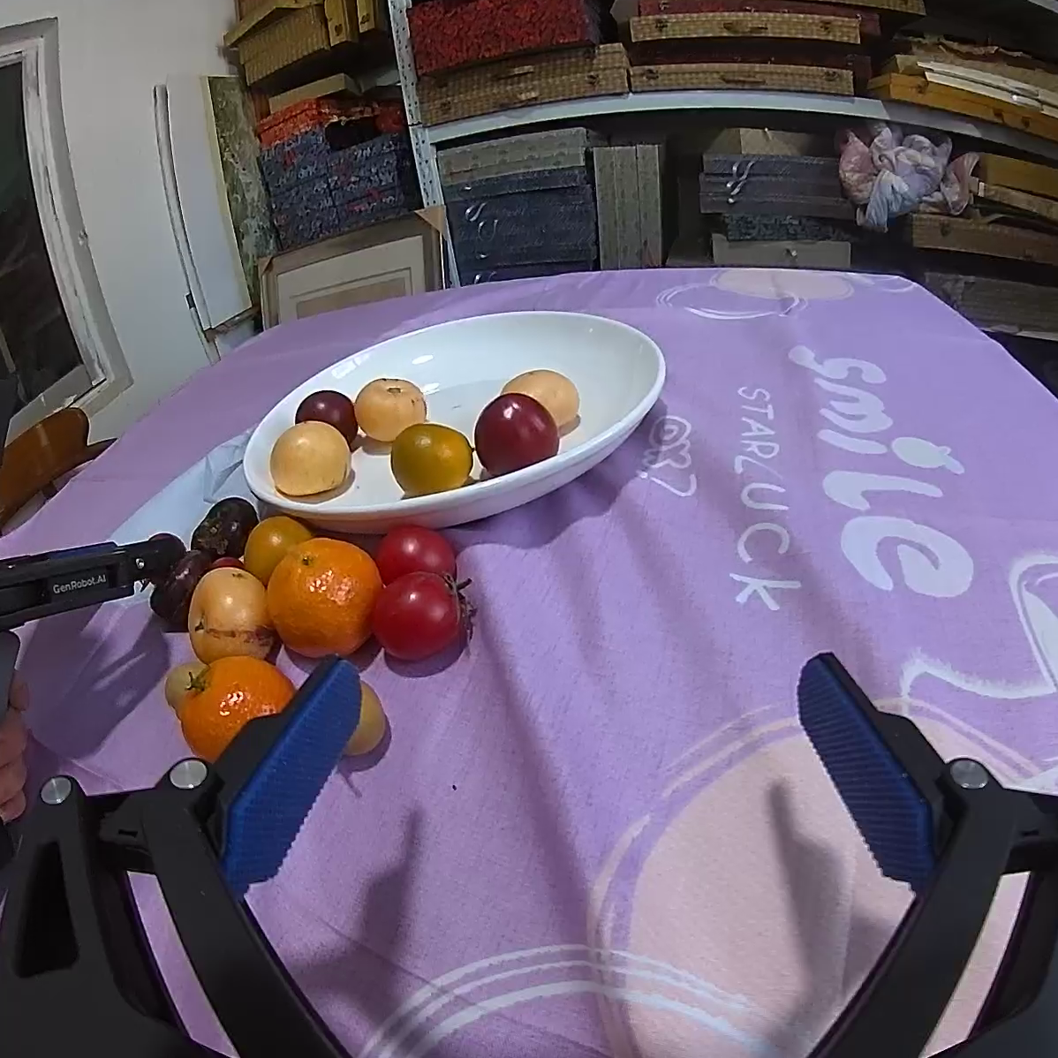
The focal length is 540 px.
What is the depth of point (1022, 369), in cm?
34.0
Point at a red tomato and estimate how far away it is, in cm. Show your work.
Pixel: (407, 547)
Opposite edges: (375, 557), (452, 548)
Apparent span = √((452 − 375)² + (557 − 548)²) = 78 px
Physical span ≈ 3.2 cm
Depth = focal length × physical span ÷ apparent span = 540 × 3.2 ÷ 78 = 22.2 cm
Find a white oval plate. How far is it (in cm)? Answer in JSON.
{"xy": [461, 365], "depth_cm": 39.7}
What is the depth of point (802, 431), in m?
0.289
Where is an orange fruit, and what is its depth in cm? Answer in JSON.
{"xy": [323, 588], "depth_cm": 18.1}
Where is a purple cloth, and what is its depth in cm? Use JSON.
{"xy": [598, 855], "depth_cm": 12.3}
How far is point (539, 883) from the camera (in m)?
0.124
